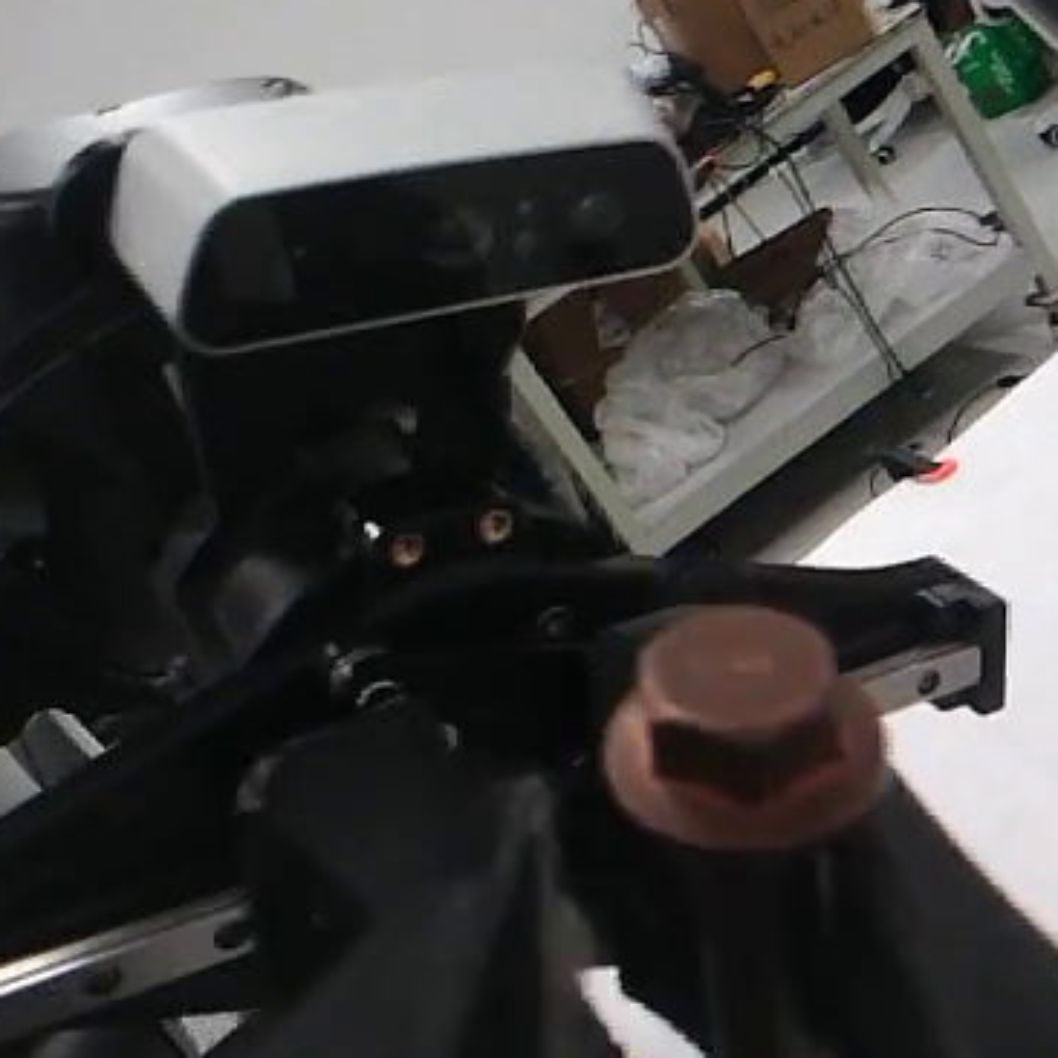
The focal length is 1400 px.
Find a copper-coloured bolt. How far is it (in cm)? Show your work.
Location: (741, 747)
Opposite edges: (608, 728), (880, 728)
Apparent size = 880 - 608 = 272 px
Actual size ≈ 1.8 cm
Depth = focal length · actual size / apparent size = 1400 · 1.8 / 272 = 9.3 cm
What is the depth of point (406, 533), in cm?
21.1
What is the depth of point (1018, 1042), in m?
0.074
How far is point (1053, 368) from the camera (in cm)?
80.1
